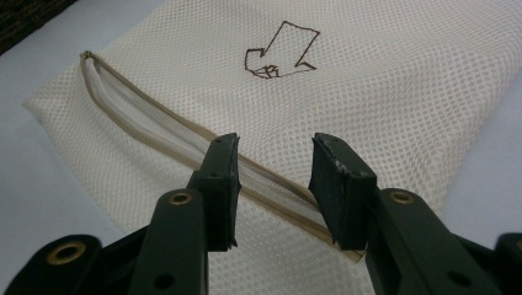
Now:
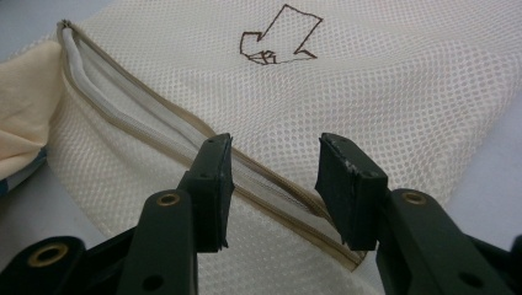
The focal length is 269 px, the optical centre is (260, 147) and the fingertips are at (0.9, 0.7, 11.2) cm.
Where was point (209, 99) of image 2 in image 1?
[220, 113]
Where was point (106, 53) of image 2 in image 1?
[124, 77]
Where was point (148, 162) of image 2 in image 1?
[167, 172]
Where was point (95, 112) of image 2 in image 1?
[117, 127]
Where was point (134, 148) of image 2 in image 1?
[155, 159]
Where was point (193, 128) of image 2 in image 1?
[207, 141]
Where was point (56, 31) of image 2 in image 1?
[79, 61]
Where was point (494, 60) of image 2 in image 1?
[481, 61]
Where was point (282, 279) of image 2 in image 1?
[294, 272]
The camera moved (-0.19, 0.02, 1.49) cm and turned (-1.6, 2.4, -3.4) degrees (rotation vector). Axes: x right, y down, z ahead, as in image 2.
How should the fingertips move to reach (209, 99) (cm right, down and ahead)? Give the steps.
Same point in image 1: (220, 113)
Lens distortion: small
Corrected for the turn = (220, 113) rotated by (1.6, -2.4, 3.4) degrees = (211, 102)
Disparity in y = 102 - 99 = 3 px, too small to triangulate
Estimated depth ~ 17.6 cm
Right of the camera = (x - centre x) * depth / focal length = (209 - 260) * 17.6 / 269 = -3.3 cm
Down from the camera = (y - centre y) * depth / focal length = (99 - 147) * 17.6 / 269 = -3.1 cm
Offset = (right, down, depth) - fingertips = (-3.3, -3.1, 17.6) - (0.9, 0.7, 11.2) = (-4.2, -3.8, 6.4) cm
If I closed now, would that point be between the fingertips? no
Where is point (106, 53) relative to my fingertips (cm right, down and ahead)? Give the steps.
Same point in image 1: (124, 77)
Lens distortion: small
Corrected for the turn = (124, 77) rotated by (1.6, -2.4, 3.4) degrees = (113, 59)
Disparity in x = 113 - 106 = 7 px, too small to triangulate
Estimated depth ~ 19.3 cm
Right of the camera ~ -11.2 cm
Down from the camera ~ -6.8 cm
Offset = (right, down, depth) - fingertips = (-11.2, -6.8, 19.3) - (0.9, 0.7, 11.2) = (-12.1, -7.5, 8.1) cm
If I closed now, would that point be between the fingertips? no
